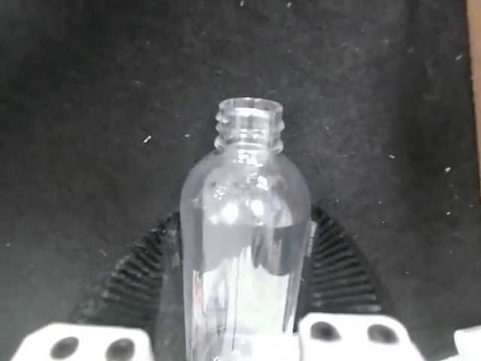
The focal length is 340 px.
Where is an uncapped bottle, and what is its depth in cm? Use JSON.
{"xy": [246, 218], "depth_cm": 10.7}
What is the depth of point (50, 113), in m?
0.118
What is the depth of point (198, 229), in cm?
11.2
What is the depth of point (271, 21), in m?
0.105
